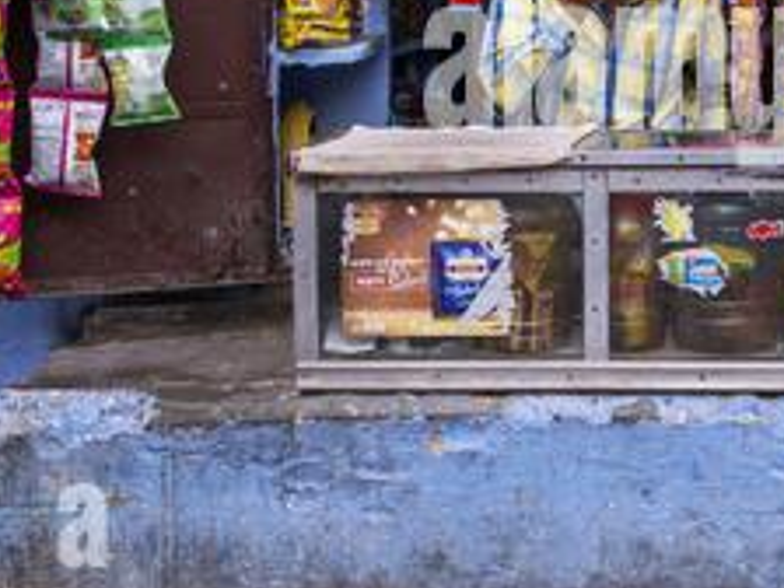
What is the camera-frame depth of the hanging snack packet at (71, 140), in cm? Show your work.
Opposite edges: (67, 96), (68, 195)
Real span across the view ~ 26.2 cm
Apparent span = sqrt((68 - 67)**2 + (195 - 96)**2) = 99 px
Focal length ~ 1660 px
Depth = focal length * real span / apparent span = 1660 * 26.2 / 99 = 439.3 cm
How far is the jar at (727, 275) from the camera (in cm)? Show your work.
Opposite edges: (719, 194), (719, 356)
Real span across the view ~ 35.3 cm
Apparent span = 356 - 194 = 162 px
Depth = focal length * real span / apparent span = 1660 * 35.3 / 162 = 361.7 cm
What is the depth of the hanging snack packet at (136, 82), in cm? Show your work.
Opposite edges: (137, 42), (145, 125)
Real span across the view ~ 22.3 cm
Apparent span = sqrt((145 - 137)**2 + (125 - 42)**2) = 83 px
Depth = focal length * real span / apparent span = 1660 * 22.3 / 83 = 446.0 cm
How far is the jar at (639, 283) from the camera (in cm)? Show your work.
Opposite edges: (634, 194), (636, 353)
Real span across the view ~ 34.7 cm
Apparent span = sqrt((636 - 634)**2 + (353 - 194)**2) = 159 px
Depth = focal length * real span / apparent span = 1660 * 34.7 / 159 = 362.3 cm
